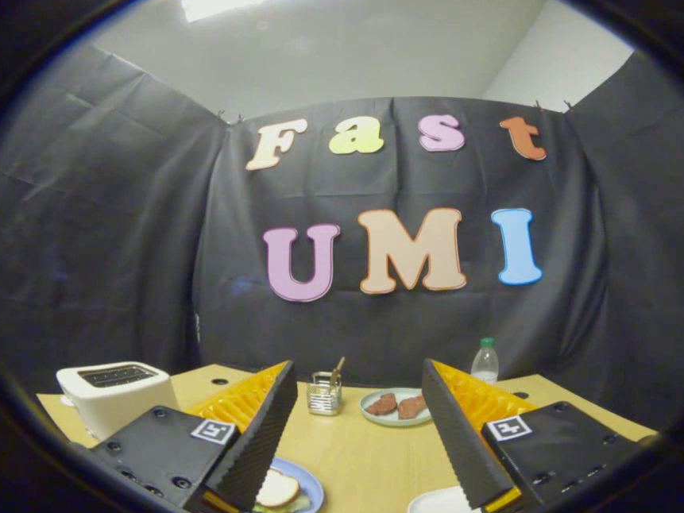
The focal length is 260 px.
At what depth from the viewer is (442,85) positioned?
1.062m

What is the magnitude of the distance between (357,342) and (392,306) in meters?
0.187

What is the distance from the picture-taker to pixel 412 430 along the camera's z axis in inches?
16.93

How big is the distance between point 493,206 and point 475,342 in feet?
1.869

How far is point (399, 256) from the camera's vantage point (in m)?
0.872

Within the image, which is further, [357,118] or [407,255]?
[357,118]

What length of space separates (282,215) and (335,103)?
760 mm

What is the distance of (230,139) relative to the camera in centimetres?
119.2

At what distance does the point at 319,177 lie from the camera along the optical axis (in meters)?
1.021

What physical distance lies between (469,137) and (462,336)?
0.931 meters

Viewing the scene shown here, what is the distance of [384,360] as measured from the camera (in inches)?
31.64

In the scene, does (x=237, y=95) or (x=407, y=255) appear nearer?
(x=407, y=255)

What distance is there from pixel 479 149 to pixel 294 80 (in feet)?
3.589

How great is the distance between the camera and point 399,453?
1.113ft

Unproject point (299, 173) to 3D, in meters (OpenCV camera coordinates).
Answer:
(-0.184, -0.403, 1.048)

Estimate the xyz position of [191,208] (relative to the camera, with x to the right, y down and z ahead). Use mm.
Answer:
(-705, -258, 1048)

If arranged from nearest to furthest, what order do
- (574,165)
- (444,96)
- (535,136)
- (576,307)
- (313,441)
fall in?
(313,441), (576,307), (574,165), (535,136), (444,96)

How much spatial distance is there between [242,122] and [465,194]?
1.258m

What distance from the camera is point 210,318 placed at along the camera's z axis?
97.2cm

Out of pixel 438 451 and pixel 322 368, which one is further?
pixel 322 368

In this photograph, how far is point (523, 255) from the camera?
2.503 feet

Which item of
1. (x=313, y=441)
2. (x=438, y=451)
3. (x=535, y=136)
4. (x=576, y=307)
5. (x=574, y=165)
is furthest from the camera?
(x=535, y=136)

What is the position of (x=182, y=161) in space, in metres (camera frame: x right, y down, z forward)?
(-0.767, -0.516, 0.987)
